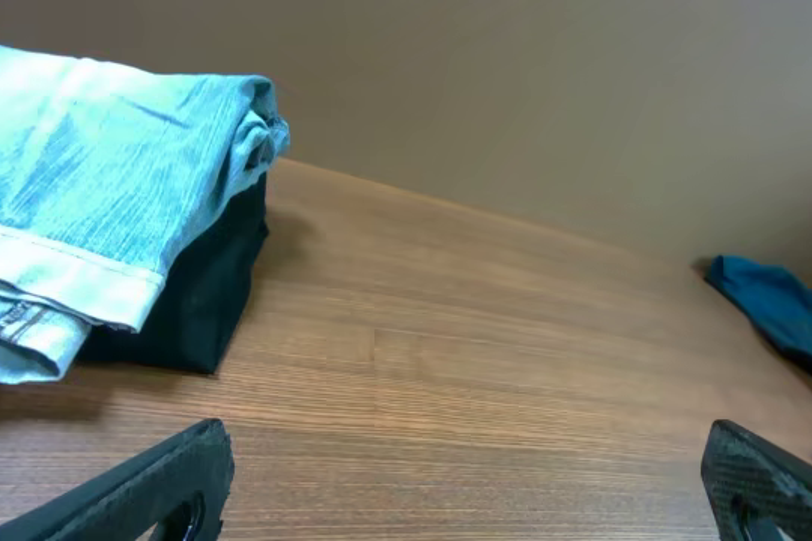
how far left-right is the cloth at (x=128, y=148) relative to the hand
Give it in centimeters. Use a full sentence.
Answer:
Relative to the jaws, the side-to-side position of the cloth at (x=128, y=148) is 22.3 cm to the left.
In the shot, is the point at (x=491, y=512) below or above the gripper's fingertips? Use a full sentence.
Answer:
In the shot, the point at (x=491, y=512) is below the gripper's fingertips.
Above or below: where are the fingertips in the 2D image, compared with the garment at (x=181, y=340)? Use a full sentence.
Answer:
In the 2D image, the fingertips are below the garment at (x=181, y=340).
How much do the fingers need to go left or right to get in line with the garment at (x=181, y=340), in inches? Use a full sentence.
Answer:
The lateral move that lines the hand up with the garment at (x=181, y=340) is 6.6 in to the left.
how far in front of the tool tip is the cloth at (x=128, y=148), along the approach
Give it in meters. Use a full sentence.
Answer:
The forward offset of the cloth at (x=128, y=148) from the gripper's fingertips along the approach axis is 0.246 m.
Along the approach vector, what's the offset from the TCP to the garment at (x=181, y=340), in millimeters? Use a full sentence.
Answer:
The approach depth from the fingertips to the garment at (x=181, y=340) is about 165 mm.
